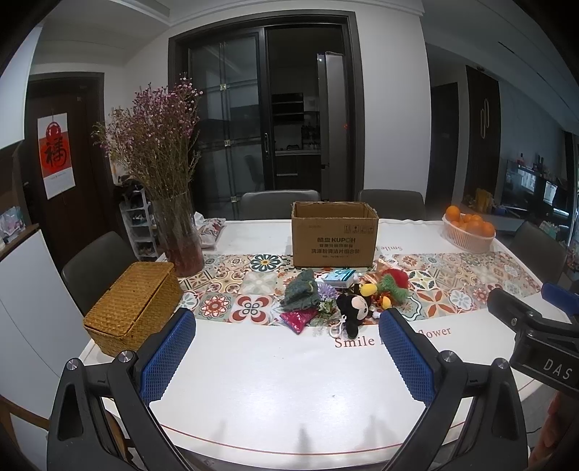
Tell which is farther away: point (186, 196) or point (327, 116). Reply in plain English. Looks like point (327, 116).
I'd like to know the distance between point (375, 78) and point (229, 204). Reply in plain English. 5 ft or so.
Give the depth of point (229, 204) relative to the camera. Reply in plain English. Close to 6 ft.
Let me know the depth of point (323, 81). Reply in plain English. Somewhere near 5 ft.
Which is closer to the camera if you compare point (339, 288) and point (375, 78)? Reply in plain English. The nearer one is point (339, 288).
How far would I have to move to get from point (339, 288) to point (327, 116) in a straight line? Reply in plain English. Estimated: 5 ft.
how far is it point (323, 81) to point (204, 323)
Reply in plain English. The distance is about 6 ft.
